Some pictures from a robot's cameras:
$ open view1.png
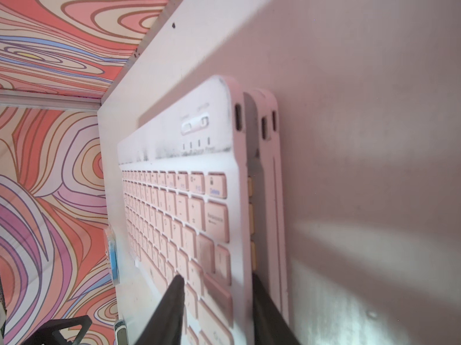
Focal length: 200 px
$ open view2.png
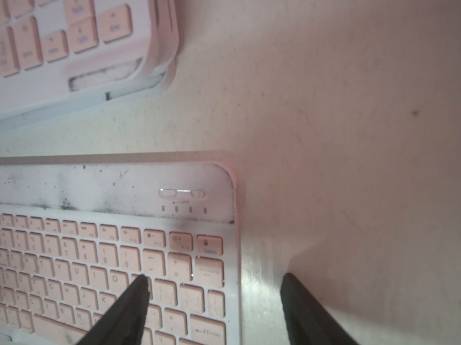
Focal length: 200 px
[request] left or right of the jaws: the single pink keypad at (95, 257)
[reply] Left
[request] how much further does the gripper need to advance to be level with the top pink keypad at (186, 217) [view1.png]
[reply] Approximately 3 cm
